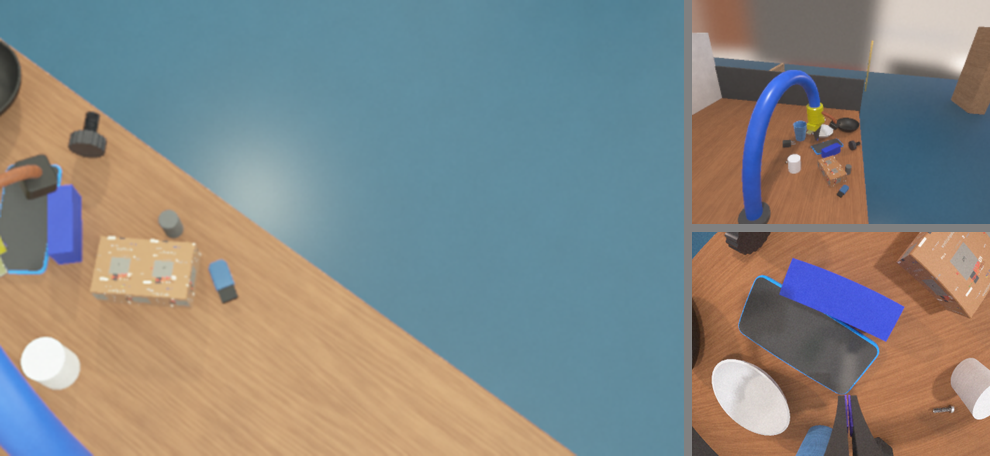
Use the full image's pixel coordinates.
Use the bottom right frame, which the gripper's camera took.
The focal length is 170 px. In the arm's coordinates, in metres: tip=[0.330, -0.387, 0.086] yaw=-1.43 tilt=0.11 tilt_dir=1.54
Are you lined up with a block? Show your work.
Block: at (841, 298)
Spot straight below the gripper: (849, 368)
Gap right in the image ≈ -0.007 m
Gap up in the image ≈ 0.074 m
Image right, in the arm's axes = (cos(yaw), sin(yaw)) = (cos(-1.43), sin(-1.43)) = (0.140, -0.990)
Image up, in the arm's axes = (-sin(yaw), cos(yaw)) = (0.990, 0.140)
Move = gap right × image right + gap up × image up = -0.007 × (0.140, -0.990) + 0.074 × (0.990, 0.140) = (0.072, 0.017) m
Goal = tip + move = (0.330, -0.387) + (0.072, 0.017) = (0.402, -0.370) m
Length of the move = √(0.072² + 0.017²) = 0.074 m
Lined up (within 0.02 m)? 0.074 ≥ 0.02, so no
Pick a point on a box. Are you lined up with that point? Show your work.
Box: at (961, 249)
Spot straight below the gripper: (849, 368)
Gap right in the image ≈ 0.086 m
Gap up in the image ≈ 0.122 m
Image right, in the arm's axes = (cos(yaw), sin(yaw)) = (cos(-1.43), sin(-1.43)) = (0.140, -0.990)
Image up, in the arm's axes = (-sin(yaw), cos(yaw)) = (0.990, 0.140)
Move = gap right × image right + gap up × image up = 0.086 × (0.140, -0.990) + 0.122 × (0.990, 0.140) = (0.133, -0.068) m
Goal = tip + move = (0.330, -0.387) + (0.133, -0.068) = (0.463, -0.455) m
Length of the move = √(0.133² + (-0.068)²) = 0.149 m
Lined up (within 0.02 m)? 0.149 ≥ 0.02, so no
